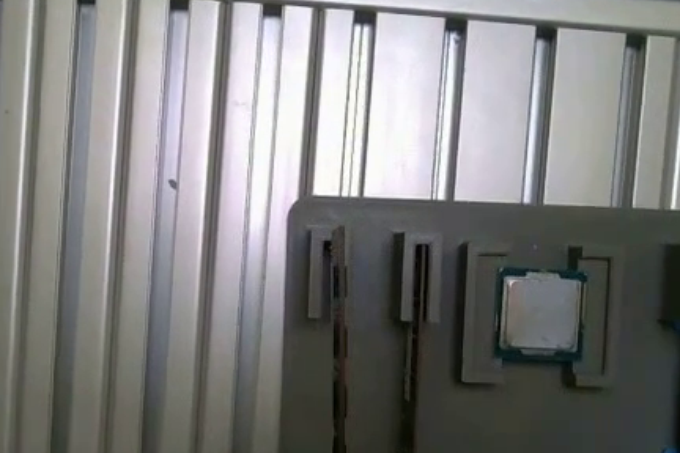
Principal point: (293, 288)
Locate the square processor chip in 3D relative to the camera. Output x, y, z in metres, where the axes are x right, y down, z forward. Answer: 0.099, 0.012, 0.251
